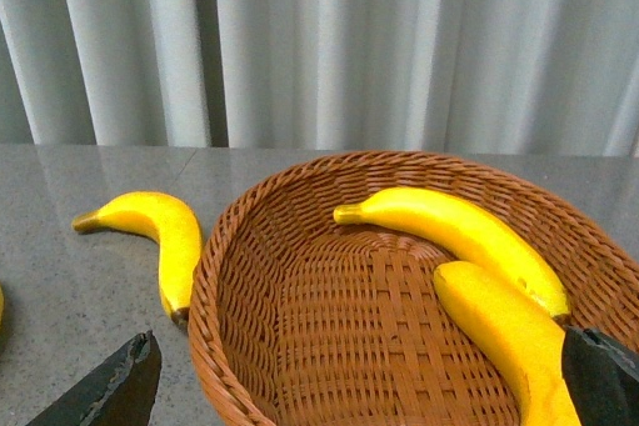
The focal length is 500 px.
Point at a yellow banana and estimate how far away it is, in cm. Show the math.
Position in the image: (439, 217)
Opposite edges: (369, 197), (559, 280)
Apparent span = √((559 − 369)² + (280 − 197)²) = 207 px
Physical span ≈ 15.8 cm
Depth = focal length × physical span / apparent span = 500 × 15.8 / 207 = 38.2 cm
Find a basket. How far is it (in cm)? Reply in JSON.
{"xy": [334, 365], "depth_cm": 29.5}
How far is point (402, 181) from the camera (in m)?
0.433
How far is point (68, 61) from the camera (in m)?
0.627
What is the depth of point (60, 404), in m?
0.075
